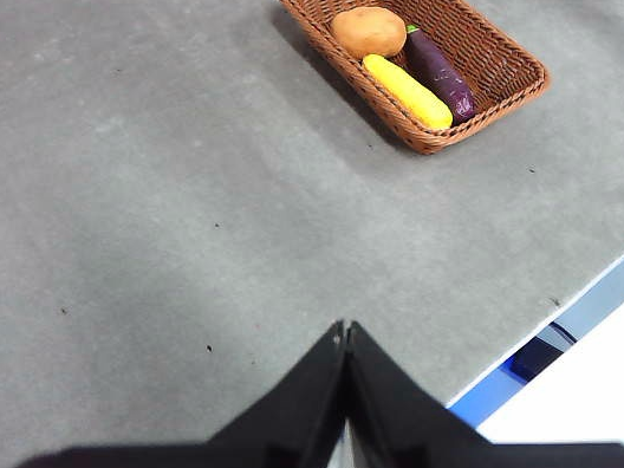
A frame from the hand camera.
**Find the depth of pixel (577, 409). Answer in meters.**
0.448 meters

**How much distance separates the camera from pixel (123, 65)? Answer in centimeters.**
61.7 centimeters

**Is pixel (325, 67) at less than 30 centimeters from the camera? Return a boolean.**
False

